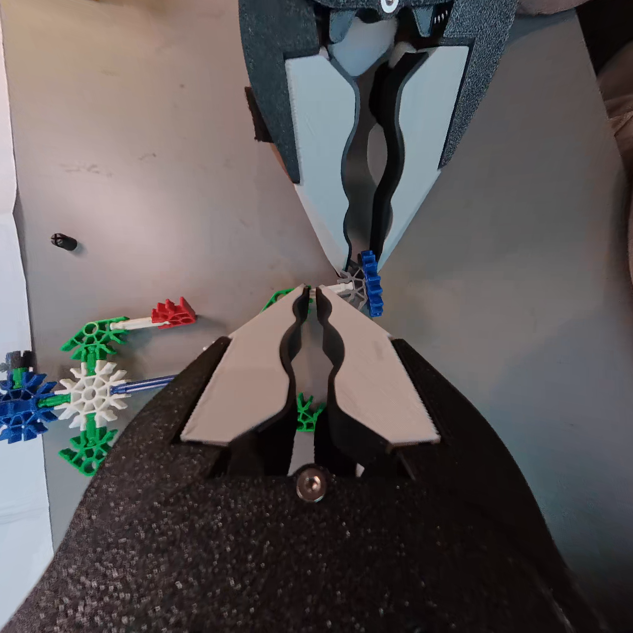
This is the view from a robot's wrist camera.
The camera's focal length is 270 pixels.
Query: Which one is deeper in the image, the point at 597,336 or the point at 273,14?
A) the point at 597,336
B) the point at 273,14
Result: A
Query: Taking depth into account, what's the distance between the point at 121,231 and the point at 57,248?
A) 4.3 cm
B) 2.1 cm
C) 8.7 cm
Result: A
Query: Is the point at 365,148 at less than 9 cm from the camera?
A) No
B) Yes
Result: A
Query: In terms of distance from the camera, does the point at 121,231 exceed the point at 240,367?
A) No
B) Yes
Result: B
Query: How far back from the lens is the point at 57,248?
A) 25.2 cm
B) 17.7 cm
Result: B
